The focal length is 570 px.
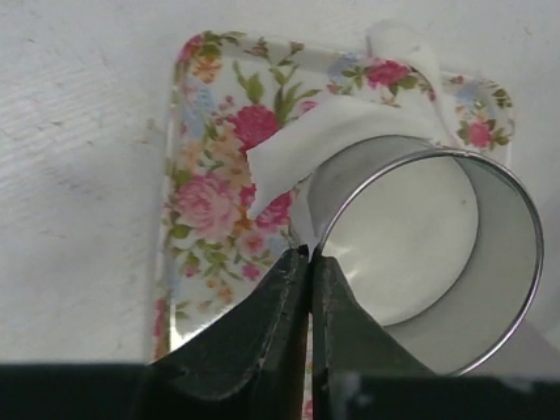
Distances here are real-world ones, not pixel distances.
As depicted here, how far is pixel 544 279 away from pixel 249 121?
0.24m

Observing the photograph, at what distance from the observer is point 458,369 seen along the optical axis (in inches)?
6.12

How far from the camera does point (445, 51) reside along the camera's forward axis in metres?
0.35

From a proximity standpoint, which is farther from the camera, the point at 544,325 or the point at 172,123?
the point at 544,325

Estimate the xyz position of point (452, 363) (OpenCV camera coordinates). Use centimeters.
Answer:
(4.9, 4.3, 15.8)

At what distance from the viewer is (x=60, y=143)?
0.919ft

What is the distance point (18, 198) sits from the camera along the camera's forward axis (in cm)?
27.6

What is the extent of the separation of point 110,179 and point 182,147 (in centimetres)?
3.9

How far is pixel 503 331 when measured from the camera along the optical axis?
15.5 centimetres

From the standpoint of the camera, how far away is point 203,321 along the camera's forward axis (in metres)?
0.31

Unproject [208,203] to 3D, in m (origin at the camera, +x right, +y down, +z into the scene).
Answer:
(-0.037, -0.004, 0.303)

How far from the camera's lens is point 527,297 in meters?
0.15

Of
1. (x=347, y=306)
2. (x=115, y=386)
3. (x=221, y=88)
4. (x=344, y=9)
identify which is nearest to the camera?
(x=115, y=386)

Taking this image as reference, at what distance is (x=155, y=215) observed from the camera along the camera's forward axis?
0.973ft

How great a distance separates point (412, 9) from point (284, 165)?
0.21 m

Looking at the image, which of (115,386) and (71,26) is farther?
(71,26)

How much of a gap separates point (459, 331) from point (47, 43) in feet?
0.75

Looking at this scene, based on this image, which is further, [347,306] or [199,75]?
[199,75]

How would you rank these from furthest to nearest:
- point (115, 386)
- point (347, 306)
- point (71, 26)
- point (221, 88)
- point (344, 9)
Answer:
point (344, 9), point (221, 88), point (71, 26), point (347, 306), point (115, 386)

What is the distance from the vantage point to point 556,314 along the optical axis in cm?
39.3

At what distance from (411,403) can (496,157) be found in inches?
13.80

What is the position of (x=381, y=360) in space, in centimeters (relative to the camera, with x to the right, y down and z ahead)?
(1.4, 2.1, 7.9)
